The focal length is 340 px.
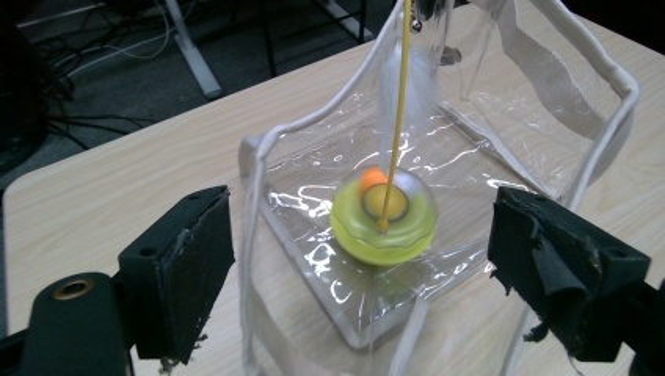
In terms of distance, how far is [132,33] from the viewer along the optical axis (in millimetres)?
1709

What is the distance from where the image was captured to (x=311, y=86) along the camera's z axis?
449 mm

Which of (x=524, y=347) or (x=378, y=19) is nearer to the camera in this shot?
(x=524, y=347)

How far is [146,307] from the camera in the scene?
0.212 feet

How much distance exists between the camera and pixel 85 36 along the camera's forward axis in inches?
67.40

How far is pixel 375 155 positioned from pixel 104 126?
1.375 metres

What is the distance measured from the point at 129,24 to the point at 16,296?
1.918m

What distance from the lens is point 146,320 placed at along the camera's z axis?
65 millimetres

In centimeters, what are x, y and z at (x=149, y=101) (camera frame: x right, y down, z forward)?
(-76.7, -36.7, 142.0)

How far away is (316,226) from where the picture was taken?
1.062ft

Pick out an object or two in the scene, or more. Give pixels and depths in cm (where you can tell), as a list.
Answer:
- thin yellow cord (400,101)
- round yellow-green toy (378,248): 26.6 cm

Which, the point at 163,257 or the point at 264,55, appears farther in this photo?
the point at 264,55

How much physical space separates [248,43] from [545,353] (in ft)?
5.557

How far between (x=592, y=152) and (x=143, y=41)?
1980 mm

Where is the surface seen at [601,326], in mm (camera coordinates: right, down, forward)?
(52, 27, 66)

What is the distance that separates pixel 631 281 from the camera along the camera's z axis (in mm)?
62

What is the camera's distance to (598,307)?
6.5 cm

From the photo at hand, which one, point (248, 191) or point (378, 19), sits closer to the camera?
point (248, 191)
